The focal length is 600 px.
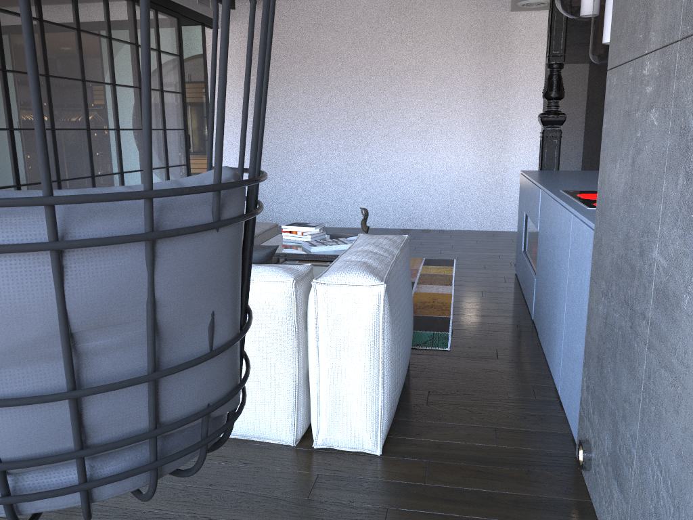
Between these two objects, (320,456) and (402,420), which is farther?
(402,420)

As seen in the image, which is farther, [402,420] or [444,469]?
[402,420]

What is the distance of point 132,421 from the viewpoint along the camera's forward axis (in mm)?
904

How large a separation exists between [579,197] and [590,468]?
1383 millimetres

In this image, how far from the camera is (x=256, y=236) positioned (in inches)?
193

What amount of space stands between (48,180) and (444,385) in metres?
2.32

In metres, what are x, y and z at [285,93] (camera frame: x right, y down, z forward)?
(-0.73, -2.04, 7.20)

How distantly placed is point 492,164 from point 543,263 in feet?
12.6

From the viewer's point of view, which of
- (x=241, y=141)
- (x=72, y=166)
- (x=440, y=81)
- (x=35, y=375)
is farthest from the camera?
(x=440, y=81)

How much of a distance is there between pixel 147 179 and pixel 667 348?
1087 millimetres

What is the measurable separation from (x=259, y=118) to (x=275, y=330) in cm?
129

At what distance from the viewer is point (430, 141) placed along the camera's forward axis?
699 cm

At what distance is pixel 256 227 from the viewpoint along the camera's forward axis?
201 inches

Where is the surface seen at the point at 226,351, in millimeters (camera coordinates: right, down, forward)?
(-201, 147, 1006)

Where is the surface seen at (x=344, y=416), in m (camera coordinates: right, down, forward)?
(-0.01, 0.56, 2.18)

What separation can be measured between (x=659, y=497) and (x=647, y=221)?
24.3 inches

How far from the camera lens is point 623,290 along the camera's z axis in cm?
162

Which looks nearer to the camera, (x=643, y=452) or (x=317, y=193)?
(x=643, y=452)

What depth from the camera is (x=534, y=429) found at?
238 cm

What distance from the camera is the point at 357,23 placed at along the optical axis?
687cm

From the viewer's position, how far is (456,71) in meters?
6.77

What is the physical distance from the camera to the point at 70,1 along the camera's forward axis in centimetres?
453

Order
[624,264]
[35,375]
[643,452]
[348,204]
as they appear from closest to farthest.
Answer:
1. [35,375]
2. [643,452]
3. [624,264]
4. [348,204]
